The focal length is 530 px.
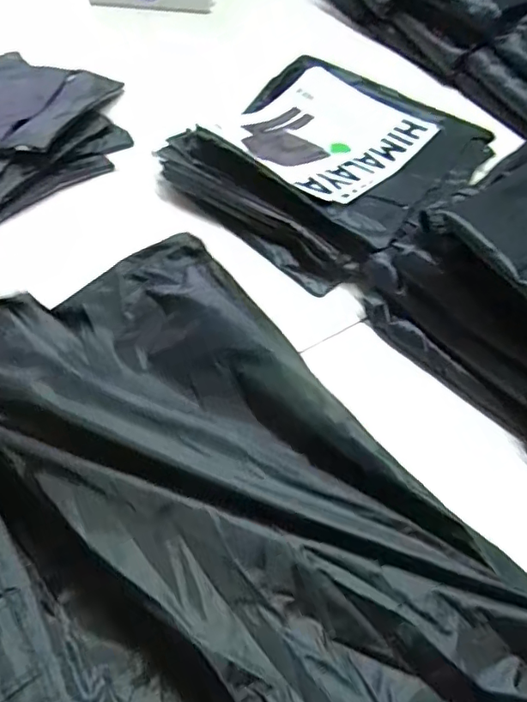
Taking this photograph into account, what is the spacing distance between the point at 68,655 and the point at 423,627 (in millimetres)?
225

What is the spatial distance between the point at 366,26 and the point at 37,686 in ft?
3.744

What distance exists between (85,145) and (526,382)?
0.590m

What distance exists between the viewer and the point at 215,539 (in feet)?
1.101

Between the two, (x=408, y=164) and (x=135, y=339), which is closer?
(x=135, y=339)

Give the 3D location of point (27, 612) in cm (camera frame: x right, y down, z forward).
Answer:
(-15.2, 16.9, 34.5)

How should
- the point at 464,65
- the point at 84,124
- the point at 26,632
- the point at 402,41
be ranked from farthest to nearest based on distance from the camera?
1. the point at 402,41
2. the point at 464,65
3. the point at 84,124
4. the point at 26,632

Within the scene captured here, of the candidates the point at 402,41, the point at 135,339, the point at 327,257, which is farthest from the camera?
the point at 402,41

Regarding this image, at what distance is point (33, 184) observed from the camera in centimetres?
63.5

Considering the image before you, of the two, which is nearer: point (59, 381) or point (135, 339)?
point (59, 381)

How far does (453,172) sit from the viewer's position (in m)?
0.715

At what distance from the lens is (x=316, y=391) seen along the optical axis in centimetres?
43.1

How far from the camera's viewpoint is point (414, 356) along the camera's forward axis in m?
0.548

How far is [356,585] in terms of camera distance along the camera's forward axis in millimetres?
322

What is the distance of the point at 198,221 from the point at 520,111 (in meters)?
0.560

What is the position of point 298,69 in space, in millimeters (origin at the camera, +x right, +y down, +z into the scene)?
(53, -430, 815)

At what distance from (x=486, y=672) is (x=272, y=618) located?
0.124 metres

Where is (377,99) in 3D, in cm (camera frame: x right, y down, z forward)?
(17.2, -38.1, 80.7)

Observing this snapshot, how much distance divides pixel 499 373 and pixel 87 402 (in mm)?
361

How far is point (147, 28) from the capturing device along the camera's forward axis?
3.427ft

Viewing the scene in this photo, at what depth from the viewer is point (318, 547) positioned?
330 millimetres

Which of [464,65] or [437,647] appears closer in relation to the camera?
[437,647]

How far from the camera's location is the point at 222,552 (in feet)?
1.093
